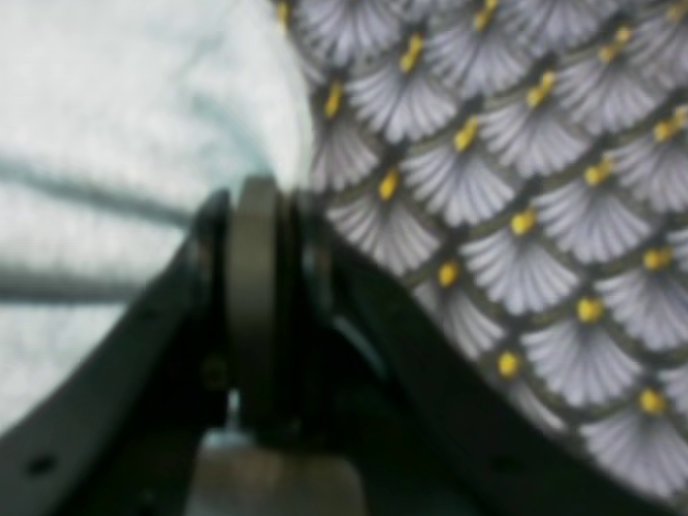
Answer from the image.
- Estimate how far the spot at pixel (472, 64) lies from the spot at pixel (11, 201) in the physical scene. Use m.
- about 0.133 m
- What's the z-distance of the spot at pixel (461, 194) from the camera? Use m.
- about 0.166 m
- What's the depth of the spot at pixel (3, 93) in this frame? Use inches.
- about 5.3 in
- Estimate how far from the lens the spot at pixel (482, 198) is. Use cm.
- about 16.7 cm
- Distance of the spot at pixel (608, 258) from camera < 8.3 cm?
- nope
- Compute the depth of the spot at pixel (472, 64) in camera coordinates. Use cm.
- about 17.3 cm
